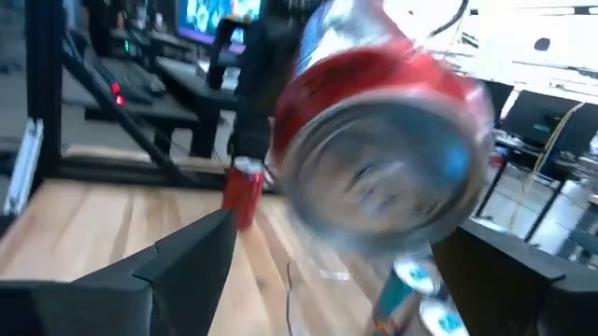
Q1. What is the forward (approach-axis) distance from the jaw tips to the red aluminium soda can near (241,196)? Use a full sentence.
A1. The remaining forward travel before the fingers are even with the red aluminium soda can near (241,196) is 395 millimeters.

Q2. To center the gripper on the red aluminium soda can near (241,196), go left or right? Use a full sentence.
A2. Relative to the gripper, the red aluminium soda can near (241,196) is on the left.

